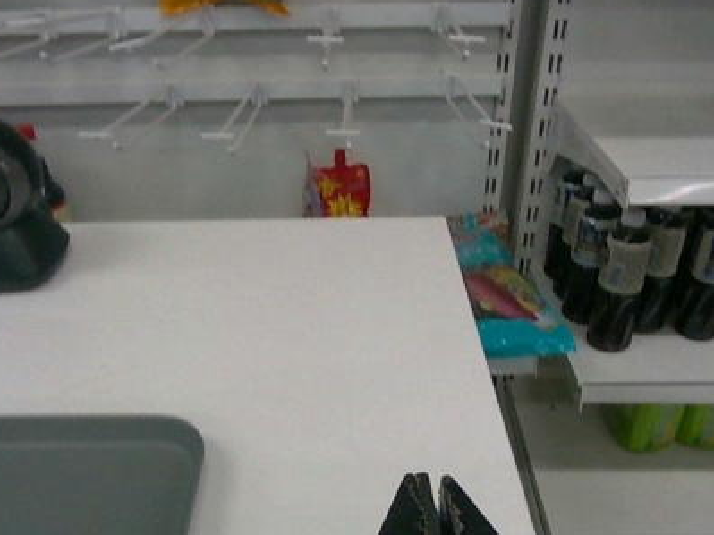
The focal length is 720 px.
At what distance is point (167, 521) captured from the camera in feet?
1.196

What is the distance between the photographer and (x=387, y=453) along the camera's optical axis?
1.363 feet

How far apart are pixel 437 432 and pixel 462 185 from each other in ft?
2.545

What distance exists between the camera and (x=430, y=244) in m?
0.648

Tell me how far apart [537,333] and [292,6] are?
555mm

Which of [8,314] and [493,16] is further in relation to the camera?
[493,16]

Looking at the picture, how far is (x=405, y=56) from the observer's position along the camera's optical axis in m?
1.063

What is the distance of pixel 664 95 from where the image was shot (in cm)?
107.8

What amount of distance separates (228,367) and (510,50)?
76.3 centimetres

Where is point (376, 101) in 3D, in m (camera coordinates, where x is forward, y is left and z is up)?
(1.095, -0.030, 0.248)

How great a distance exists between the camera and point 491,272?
101.1cm

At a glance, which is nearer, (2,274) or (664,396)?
(2,274)

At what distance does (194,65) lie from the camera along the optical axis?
3.463 feet

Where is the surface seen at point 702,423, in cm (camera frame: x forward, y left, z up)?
(113.2, -55.9, -25.2)

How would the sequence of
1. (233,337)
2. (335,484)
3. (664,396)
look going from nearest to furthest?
(335,484)
(233,337)
(664,396)

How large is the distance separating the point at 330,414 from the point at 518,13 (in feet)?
2.576

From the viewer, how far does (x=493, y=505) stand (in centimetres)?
38.0

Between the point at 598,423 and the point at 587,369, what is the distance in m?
0.322

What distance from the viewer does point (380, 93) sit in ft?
3.549

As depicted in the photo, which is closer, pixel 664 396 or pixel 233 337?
pixel 233 337

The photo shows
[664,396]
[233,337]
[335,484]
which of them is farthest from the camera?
[664,396]

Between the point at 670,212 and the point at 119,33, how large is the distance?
794mm

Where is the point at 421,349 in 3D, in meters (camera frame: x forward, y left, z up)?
(0.510, -0.046, -0.059)
